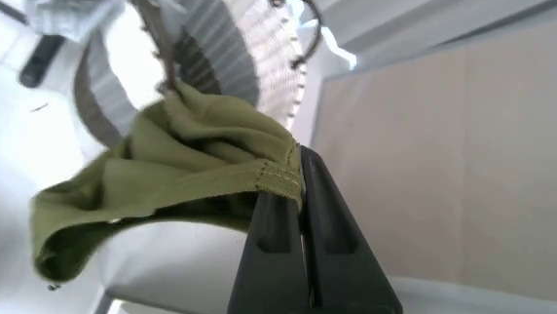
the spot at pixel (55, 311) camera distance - 662 mm
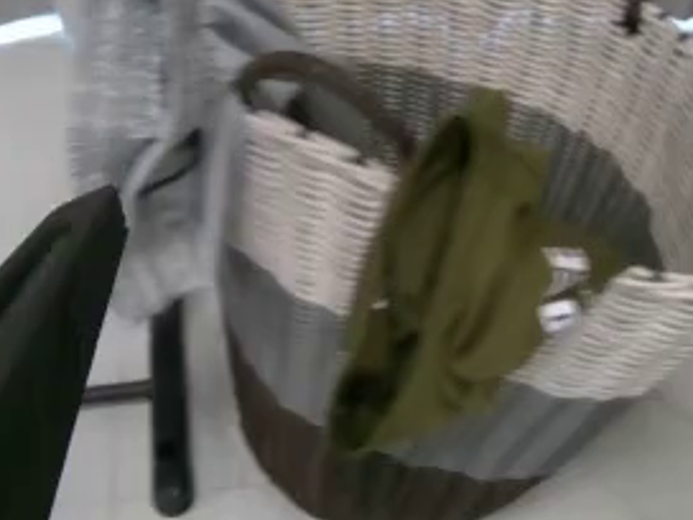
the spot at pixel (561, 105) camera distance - 704 mm
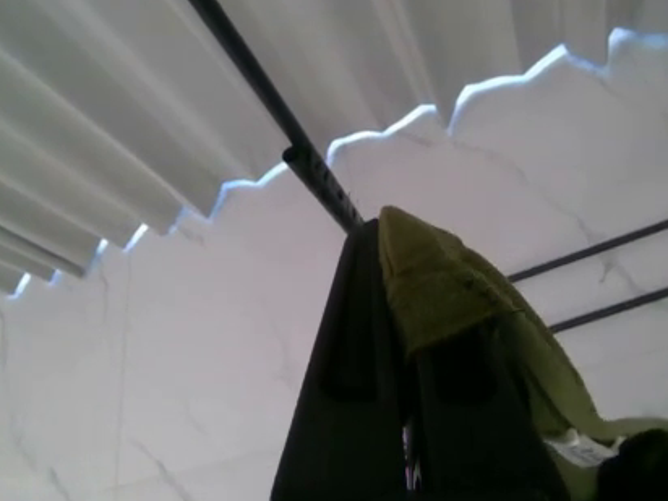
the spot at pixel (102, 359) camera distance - 1587 mm
